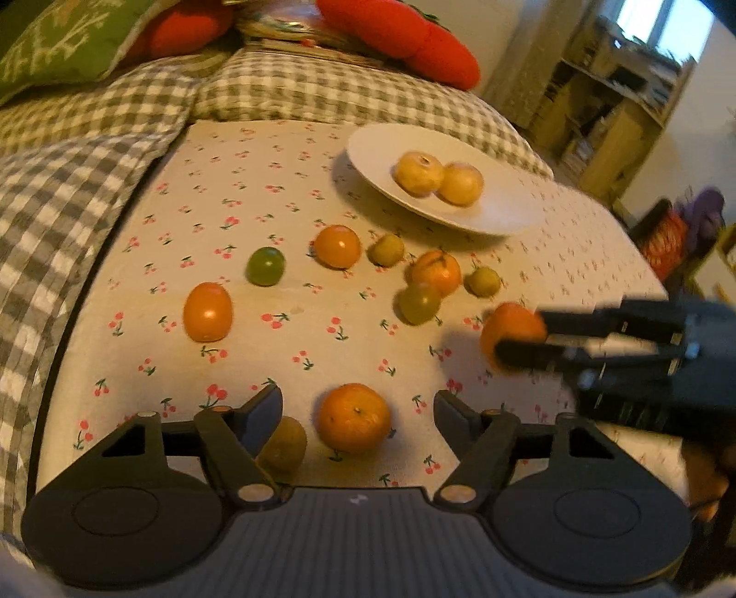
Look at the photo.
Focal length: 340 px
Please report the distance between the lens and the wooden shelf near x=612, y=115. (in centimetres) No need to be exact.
127
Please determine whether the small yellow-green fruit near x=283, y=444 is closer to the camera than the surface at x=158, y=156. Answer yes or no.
yes
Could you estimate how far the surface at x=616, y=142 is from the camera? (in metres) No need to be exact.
1.37
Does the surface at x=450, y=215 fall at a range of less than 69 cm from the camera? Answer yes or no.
yes
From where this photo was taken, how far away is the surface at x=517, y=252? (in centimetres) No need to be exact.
34
